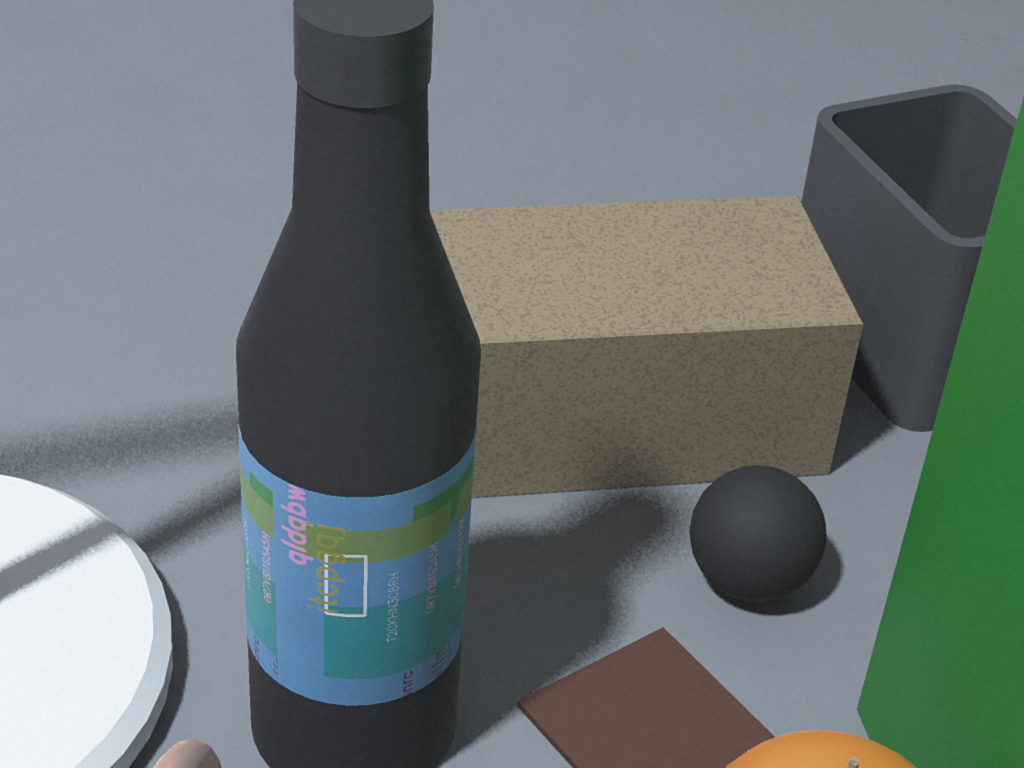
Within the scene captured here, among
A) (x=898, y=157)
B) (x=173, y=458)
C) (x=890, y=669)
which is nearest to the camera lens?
(x=890, y=669)

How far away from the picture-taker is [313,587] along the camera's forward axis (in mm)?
462

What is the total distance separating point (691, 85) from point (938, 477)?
39.4 cm

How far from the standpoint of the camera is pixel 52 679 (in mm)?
517

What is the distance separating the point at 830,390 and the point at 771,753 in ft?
0.586

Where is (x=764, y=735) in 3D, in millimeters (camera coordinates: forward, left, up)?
(538, -74, -103)

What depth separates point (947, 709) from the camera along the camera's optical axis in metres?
0.484

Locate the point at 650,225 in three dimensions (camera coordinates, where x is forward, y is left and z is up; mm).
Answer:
(628, -47, 54)

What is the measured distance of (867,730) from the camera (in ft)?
1.783

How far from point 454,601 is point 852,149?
25.3 cm

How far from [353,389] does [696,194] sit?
371mm

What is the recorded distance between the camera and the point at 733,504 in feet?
1.841

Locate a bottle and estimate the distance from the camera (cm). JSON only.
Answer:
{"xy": [357, 416], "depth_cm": 42.6}

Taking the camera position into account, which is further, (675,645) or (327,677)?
(675,645)

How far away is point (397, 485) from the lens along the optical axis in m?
0.442

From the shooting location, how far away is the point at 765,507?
0.558m

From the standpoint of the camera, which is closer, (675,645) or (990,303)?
(990,303)

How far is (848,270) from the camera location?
0.664 metres

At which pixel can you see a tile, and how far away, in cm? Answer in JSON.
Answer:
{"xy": [644, 711], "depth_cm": 54.2}
